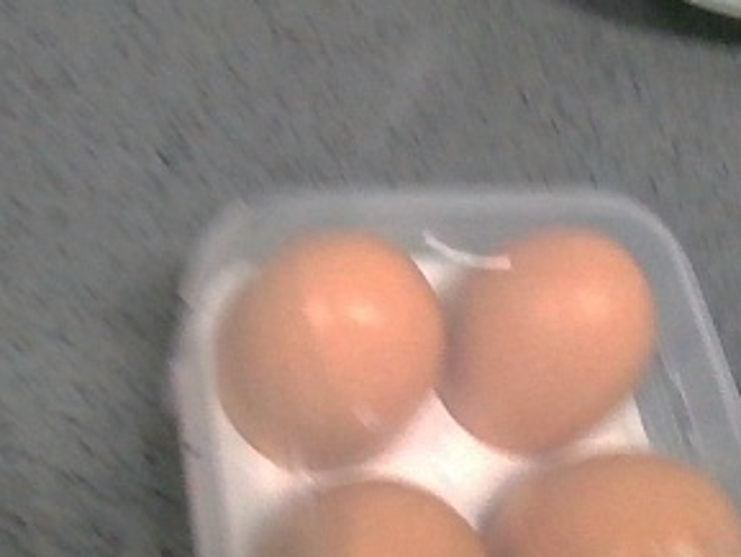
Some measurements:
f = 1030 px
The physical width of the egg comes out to 3.7 centimetres.
